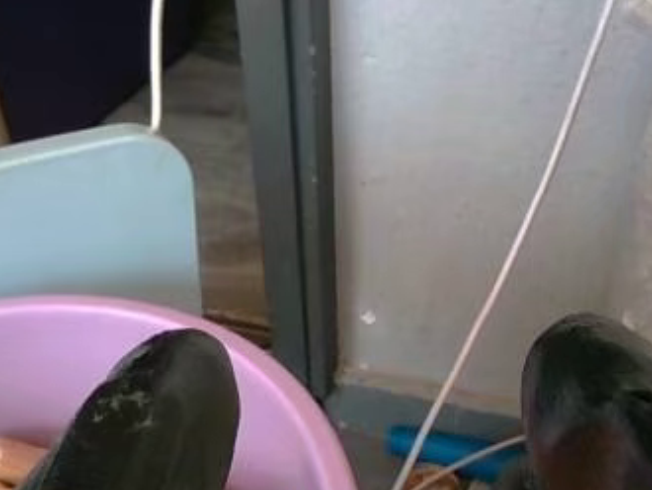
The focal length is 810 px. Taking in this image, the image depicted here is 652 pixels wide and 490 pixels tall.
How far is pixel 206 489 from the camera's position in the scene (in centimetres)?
8.5

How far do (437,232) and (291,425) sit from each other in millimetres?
569

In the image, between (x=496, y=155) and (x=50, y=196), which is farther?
(x=496, y=155)

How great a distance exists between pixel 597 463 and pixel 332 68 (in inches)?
31.94

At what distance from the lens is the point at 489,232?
884 mm

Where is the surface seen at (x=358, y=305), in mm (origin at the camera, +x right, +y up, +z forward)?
(39, -74, 979)

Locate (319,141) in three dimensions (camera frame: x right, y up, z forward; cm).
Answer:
(-0.8, 11.0, 87.4)

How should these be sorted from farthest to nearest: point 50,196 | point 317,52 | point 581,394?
point 317,52
point 50,196
point 581,394

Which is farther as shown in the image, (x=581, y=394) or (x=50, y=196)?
(x=50, y=196)

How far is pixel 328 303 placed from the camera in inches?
38.20

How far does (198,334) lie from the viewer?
96 millimetres

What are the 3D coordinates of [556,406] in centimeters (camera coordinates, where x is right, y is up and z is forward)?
(2.7, -1.9, 9.3)

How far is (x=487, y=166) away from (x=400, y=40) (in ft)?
0.52

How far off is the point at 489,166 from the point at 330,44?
0.21m

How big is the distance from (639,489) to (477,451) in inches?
37.28

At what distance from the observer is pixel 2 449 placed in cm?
43.1

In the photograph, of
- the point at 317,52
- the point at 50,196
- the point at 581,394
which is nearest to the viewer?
the point at 581,394

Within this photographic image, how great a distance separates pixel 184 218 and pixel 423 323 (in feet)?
1.66

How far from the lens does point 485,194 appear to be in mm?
868

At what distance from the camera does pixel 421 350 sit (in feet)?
3.21

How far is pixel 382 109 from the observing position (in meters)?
0.87

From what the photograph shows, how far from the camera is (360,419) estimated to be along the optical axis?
1.03m
